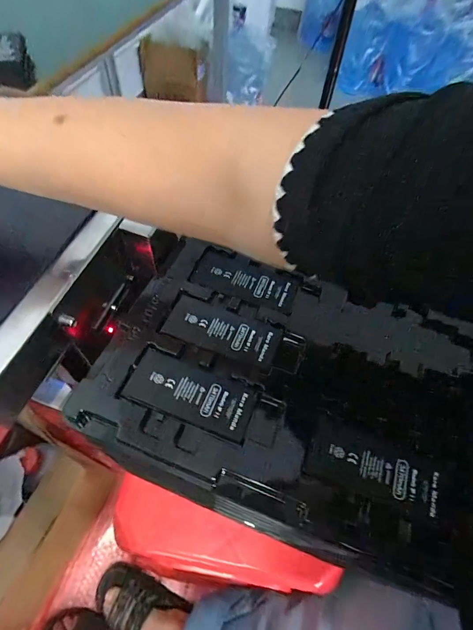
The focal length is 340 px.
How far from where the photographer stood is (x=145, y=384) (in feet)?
0.891

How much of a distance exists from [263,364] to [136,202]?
0.158m

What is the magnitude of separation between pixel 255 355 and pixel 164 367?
77mm

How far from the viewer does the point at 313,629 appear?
1.533ft

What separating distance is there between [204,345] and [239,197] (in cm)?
14.1

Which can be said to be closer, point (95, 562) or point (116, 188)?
point (116, 188)

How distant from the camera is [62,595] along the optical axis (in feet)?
2.382

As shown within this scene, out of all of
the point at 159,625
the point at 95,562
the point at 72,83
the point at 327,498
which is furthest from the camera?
the point at 72,83

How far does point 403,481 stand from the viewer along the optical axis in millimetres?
245

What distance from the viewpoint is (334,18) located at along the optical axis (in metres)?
1.917

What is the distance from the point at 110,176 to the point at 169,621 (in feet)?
2.784

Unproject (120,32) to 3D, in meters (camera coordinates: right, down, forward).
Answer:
(-0.421, -1.024, 1.244)

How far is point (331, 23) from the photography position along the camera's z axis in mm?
1995

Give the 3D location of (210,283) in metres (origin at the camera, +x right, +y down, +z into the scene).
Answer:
(-0.025, -0.030, 0.331)

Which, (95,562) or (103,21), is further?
(103,21)

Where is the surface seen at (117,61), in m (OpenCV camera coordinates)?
(-0.468, -0.995, 1.345)

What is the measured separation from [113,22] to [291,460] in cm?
156.9

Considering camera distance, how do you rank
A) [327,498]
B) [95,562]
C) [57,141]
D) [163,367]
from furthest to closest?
1. [95,562]
2. [163,367]
3. [327,498]
4. [57,141]

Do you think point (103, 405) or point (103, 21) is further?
point (103, 21)

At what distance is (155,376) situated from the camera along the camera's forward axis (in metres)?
0.276

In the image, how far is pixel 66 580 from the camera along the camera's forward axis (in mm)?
736

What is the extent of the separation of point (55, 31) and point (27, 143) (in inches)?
62.07

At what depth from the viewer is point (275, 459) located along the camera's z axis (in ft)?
0.835
